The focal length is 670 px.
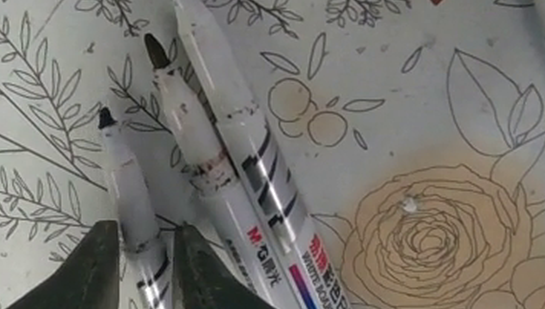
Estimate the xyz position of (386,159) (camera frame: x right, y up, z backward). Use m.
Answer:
(0.023, -0.001, -0.150)

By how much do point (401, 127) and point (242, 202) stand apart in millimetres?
37

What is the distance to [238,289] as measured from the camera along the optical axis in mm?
101

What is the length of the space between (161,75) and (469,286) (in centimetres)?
8.8

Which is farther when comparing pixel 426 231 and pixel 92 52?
pixel 426 231

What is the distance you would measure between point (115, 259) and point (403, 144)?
65 millimetres

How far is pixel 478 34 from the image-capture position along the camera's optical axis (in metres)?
0.14

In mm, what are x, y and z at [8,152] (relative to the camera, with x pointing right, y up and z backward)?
(-60, 1, -143)

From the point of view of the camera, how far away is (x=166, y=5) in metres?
0.13

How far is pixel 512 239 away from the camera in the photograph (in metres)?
0.16

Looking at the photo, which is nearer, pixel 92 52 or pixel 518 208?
pixel 92 52

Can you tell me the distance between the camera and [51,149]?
143 mm

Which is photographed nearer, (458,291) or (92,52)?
(92,52)

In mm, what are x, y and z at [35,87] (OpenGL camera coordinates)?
(-51, 14, -137)

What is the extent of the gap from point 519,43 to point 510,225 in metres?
0.04

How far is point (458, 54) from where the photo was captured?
141mm

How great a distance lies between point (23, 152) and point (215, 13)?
0.05m

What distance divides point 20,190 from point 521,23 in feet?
0.36

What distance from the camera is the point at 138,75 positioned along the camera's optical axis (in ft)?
0.45

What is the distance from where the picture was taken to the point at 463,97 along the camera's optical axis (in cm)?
14.5

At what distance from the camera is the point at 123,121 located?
14.2cm
